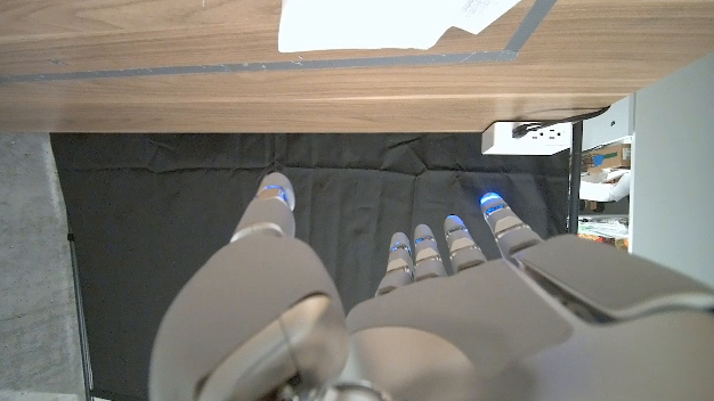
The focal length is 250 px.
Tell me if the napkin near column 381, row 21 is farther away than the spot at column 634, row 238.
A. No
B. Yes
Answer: A
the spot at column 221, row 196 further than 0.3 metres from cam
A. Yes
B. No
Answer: A
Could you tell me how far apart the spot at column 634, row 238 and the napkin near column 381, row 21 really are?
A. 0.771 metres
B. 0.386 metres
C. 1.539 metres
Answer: C
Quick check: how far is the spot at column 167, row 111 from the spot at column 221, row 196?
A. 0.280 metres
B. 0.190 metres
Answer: A
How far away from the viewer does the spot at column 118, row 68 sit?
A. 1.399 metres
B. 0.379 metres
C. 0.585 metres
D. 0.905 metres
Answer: B
